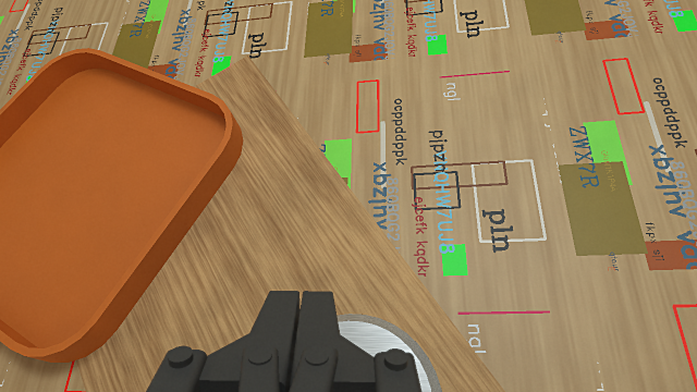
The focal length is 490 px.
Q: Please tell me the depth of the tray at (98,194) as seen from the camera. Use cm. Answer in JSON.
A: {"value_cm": 39.3}
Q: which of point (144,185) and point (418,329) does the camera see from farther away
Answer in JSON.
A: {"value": "point (144,185)"}
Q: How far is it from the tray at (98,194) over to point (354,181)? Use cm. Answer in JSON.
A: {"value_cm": 20.7}
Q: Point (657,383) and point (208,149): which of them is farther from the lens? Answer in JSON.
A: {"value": "point (208,149)"}
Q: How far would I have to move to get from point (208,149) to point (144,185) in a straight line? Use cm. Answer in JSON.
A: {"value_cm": 5.8}
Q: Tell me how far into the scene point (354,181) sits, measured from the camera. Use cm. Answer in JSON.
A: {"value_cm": 36.6}
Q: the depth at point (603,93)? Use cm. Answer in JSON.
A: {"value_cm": 36.7}
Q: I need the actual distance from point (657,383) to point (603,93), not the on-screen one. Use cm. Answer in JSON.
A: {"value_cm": 20.5}
